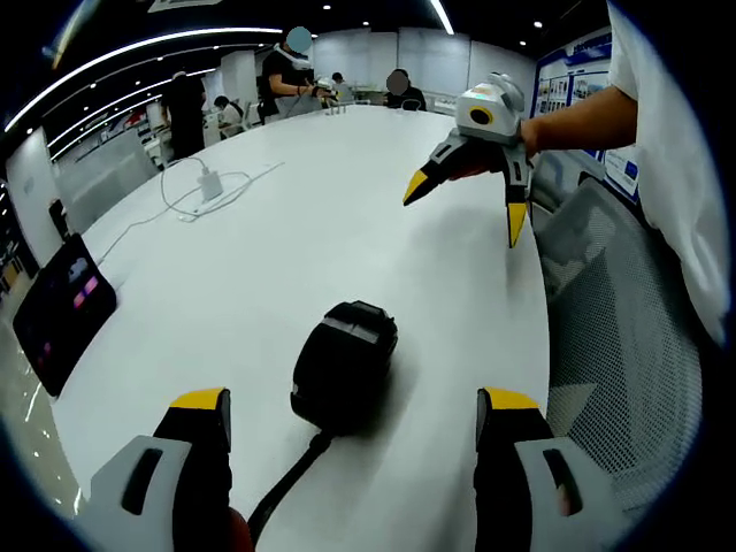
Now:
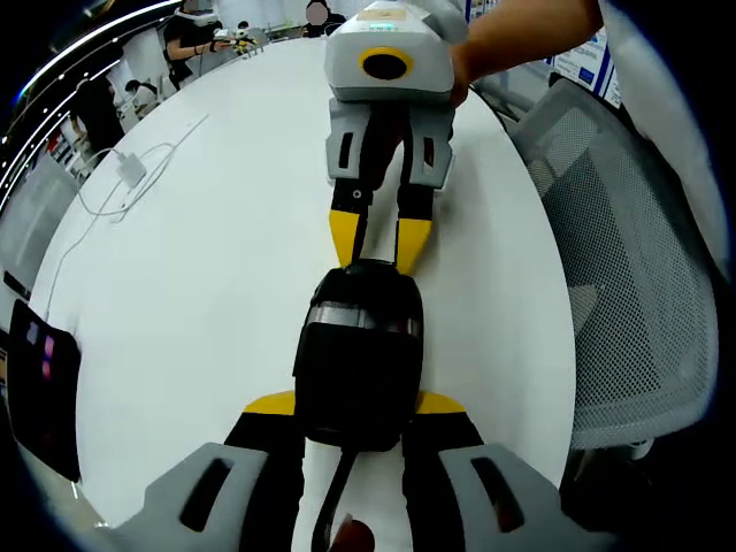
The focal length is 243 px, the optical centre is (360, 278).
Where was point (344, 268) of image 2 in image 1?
[350, 303]
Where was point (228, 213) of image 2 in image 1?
[284, 252]
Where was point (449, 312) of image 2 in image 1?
[431, 369]
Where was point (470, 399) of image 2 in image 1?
[429, 442]
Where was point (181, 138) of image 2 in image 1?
[257, 174]
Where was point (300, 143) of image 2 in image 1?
[355, 213]
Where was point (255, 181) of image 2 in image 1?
[312, 234]
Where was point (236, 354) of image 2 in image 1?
[257, 353]
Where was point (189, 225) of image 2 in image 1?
[250, 250]
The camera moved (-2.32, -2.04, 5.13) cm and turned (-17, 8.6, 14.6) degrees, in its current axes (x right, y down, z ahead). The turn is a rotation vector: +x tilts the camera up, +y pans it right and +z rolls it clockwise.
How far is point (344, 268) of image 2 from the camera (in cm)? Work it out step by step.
Same point in image 1: (350, 303)
Lens distortion: small
Corrected for the turn = (350, 303) rotated by (17, -8.6, -14.6) degrees = (310, 237)
Disparity in x = 310 - 344 = -34 px
Pixels from centre = 310 - 360 = -50 px
Depth = (focal length * move right - pixels from centre * move ahead) / disparity = (243 * (-2.32) - (-50) * 5.13) / (-34) = (-563.76 - (-256.5)) / (-34) = -307.26 / (-34) = 9.0 cm
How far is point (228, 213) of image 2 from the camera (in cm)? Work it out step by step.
Same point in image 1: (284, 252)
Lens distortion: too large to triangulate
Estimated depth ≈ 21.6 cm
